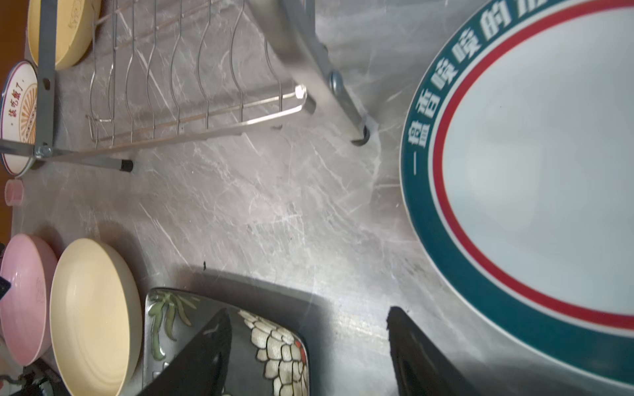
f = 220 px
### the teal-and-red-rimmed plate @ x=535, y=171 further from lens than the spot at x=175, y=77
No.

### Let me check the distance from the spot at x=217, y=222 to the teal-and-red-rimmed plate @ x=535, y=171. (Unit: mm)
Somewhere around 257 millimetres.

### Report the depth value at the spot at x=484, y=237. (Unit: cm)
13.8 centimetres or so.

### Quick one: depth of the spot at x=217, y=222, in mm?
Close to 236 millimetres.

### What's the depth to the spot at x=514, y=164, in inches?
5.3 inches, roughly.

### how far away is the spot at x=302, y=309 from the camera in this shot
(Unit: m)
Maybe 0.194 metres.

